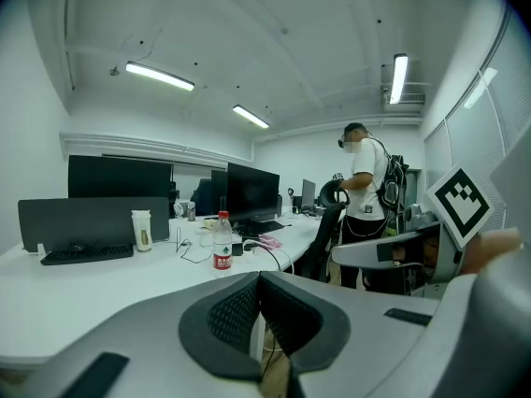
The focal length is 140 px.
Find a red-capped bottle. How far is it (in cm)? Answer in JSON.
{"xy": [222, 242], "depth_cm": 43.3}
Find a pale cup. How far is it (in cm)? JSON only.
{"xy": [141, 231], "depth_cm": 52.7}
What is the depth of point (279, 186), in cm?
408.5
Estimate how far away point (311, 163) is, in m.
3.506
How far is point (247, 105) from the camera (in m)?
3.205
